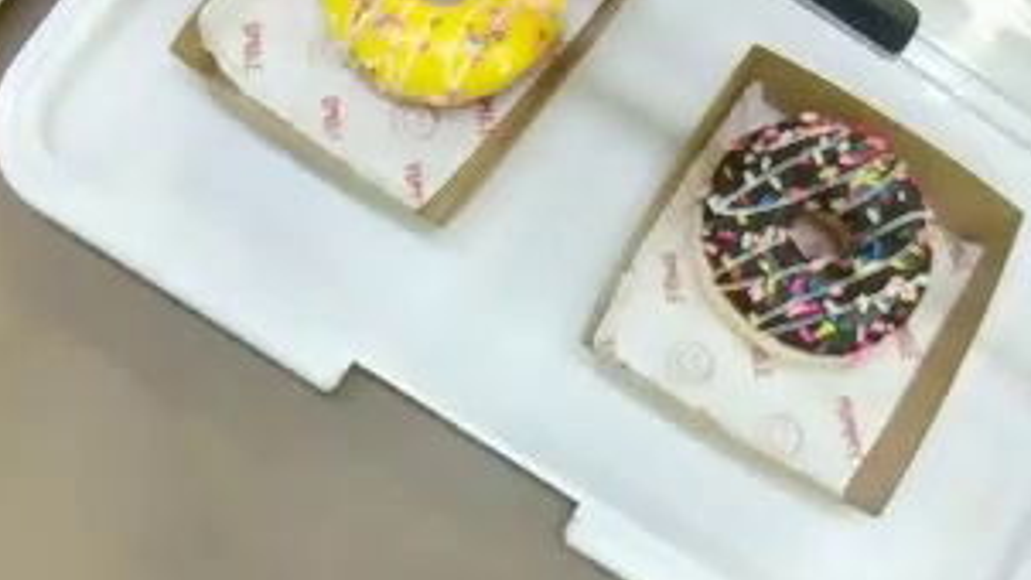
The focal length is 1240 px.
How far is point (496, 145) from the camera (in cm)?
47.3
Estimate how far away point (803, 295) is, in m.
0.440
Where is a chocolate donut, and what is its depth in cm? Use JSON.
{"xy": [810, 220], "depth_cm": 45.9}
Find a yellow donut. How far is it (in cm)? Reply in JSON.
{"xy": [425, 49], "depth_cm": 44.6}
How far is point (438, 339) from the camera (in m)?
0.467
